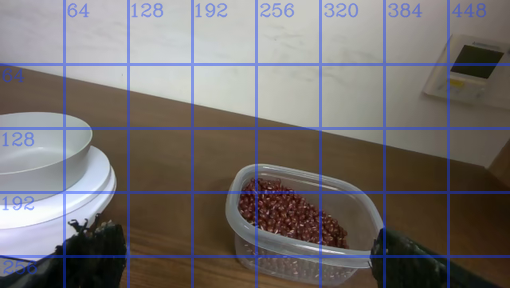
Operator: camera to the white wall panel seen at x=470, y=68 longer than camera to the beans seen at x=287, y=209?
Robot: Yes.
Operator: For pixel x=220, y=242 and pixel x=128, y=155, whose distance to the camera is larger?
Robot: Pixel x=128, y=155.
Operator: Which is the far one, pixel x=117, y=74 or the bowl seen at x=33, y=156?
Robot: Pixel x=117, y=74.
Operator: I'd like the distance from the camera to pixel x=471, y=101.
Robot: Around 55.2 cm.
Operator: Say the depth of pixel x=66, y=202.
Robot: Around 26.0 cm.
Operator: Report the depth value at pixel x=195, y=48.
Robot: Around 56.6 cm.
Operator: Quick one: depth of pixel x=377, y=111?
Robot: Around 58.9 cm.
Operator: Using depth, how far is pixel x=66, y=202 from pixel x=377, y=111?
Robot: Around 59.3 cm.
